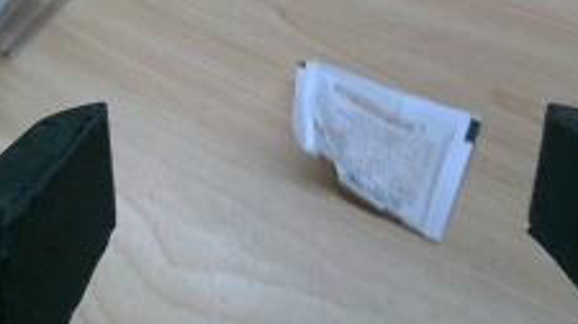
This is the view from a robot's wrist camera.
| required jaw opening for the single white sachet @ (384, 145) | 2 inches |
